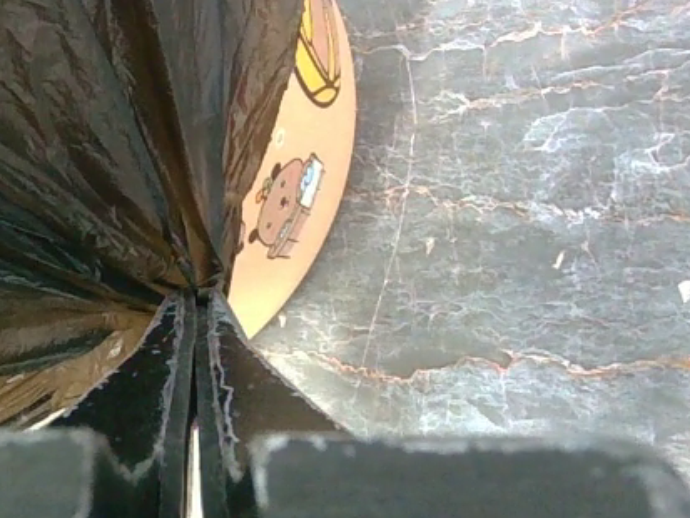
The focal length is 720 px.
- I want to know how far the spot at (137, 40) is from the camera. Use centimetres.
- 10.6 cm.
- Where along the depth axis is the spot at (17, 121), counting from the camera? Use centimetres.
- 10.4 cm.
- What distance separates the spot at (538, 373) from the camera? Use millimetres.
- 231 mm.
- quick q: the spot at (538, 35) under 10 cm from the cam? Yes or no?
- No.
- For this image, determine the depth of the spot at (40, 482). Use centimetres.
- 3.1 cm.
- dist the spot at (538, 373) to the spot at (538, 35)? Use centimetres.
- 10.9 cm.
